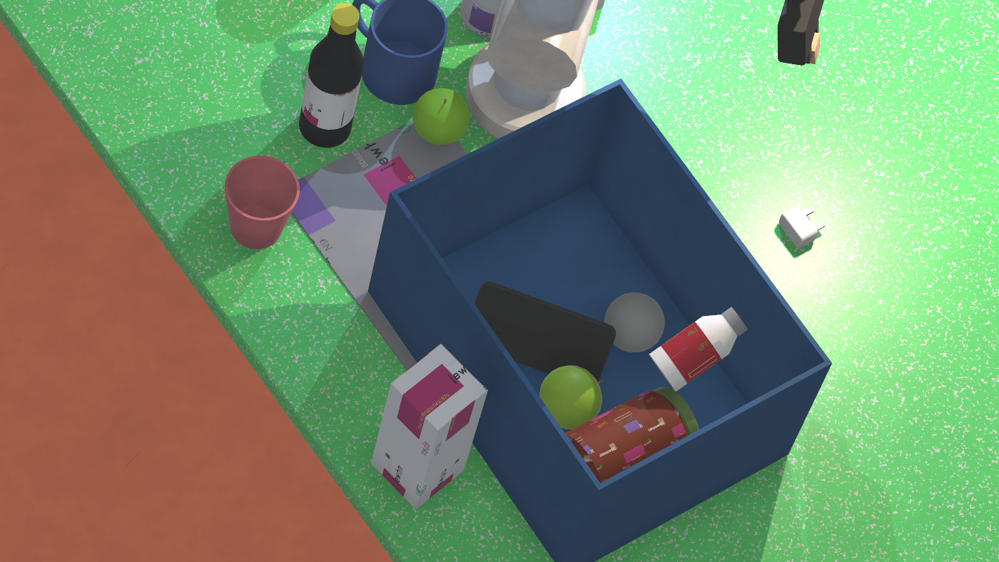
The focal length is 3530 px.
Input: Quick check: width of the ball at pixel (635,322)? Answer in m.
Output: around 0.06m
Input: What's the distance to the box at pixel (428,426) from the camera position? Answer in m.
Output: around 3.65m
